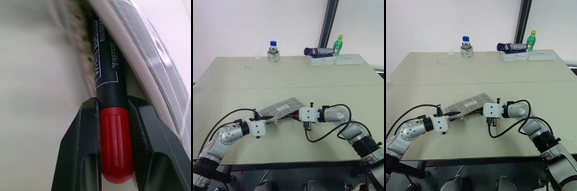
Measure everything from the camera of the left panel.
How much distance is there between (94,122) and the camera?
0.227ft

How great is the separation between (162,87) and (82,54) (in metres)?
0.06

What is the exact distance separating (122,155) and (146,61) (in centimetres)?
4.6

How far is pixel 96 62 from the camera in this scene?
10.0 centimetres

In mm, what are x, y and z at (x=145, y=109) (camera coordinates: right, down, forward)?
(22, 6, 76)

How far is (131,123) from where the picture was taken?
0.08m

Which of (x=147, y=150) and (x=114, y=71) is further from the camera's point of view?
(x=114, y=71)

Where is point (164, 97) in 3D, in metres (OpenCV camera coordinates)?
(0.035, 0.001, 0.086)

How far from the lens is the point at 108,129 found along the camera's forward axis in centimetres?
7.8

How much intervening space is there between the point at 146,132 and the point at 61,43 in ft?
0.31

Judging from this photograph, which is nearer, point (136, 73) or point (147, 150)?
point (147, 150)

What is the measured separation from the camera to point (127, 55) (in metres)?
0.09

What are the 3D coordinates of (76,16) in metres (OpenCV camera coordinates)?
(-0.013, -0.055, 0.116)

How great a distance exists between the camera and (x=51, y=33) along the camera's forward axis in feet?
0.42

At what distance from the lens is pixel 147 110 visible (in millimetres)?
75

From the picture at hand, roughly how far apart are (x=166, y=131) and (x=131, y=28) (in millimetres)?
49

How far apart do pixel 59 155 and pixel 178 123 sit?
0.06m

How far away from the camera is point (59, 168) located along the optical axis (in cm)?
5.7

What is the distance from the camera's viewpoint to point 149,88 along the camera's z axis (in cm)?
8.7

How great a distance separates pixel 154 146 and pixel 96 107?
3.1 cm
